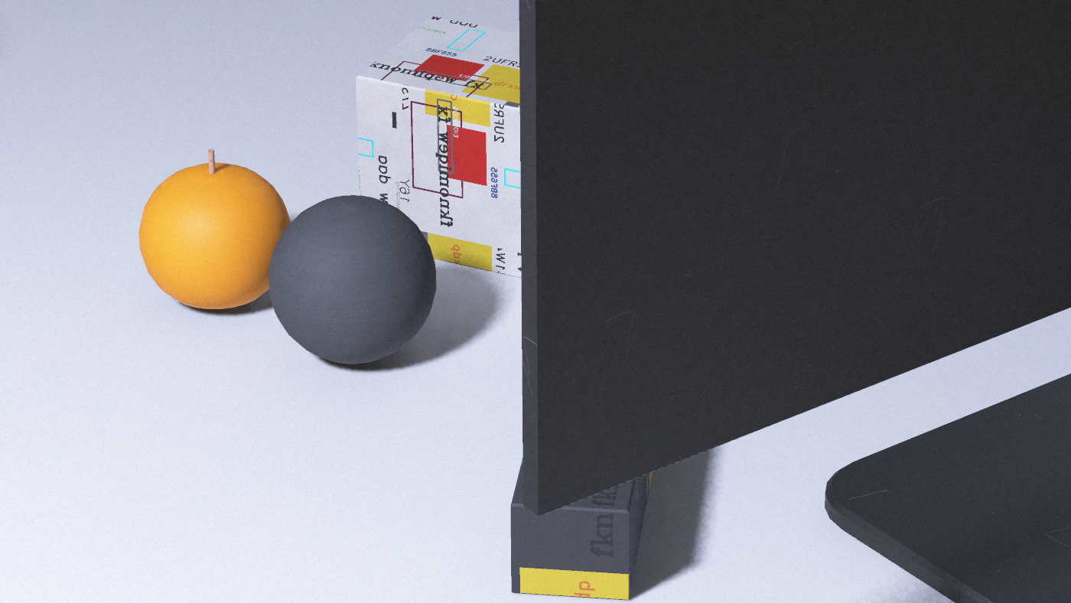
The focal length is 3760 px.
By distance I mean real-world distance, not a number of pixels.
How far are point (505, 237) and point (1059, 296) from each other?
0.315 meters

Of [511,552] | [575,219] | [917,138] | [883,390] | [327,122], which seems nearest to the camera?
[575,219]

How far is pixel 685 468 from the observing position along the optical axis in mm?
1411

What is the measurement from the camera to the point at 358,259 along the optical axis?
1.444 m

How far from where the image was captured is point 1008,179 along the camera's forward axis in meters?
1.253

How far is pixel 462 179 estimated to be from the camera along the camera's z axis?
1.536 meters

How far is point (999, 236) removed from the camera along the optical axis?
126.1cm

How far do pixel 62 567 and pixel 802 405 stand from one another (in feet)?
0.954

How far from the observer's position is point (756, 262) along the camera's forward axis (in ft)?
3.918

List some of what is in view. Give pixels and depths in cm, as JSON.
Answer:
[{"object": "ball", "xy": [352, 279], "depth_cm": 144.3}]

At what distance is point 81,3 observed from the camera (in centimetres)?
179.5

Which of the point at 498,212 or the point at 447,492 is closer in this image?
the point at 447,492

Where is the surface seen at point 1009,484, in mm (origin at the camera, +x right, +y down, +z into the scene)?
(174, 67, 1381)

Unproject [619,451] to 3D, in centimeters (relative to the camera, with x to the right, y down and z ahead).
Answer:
(2.7, 4.7, 118.9)

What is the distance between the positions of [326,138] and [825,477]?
35.6 cm

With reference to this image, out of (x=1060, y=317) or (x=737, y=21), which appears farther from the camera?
(x=1060, y=317)

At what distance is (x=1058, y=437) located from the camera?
4.627ft

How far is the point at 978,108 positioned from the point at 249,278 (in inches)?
14.86
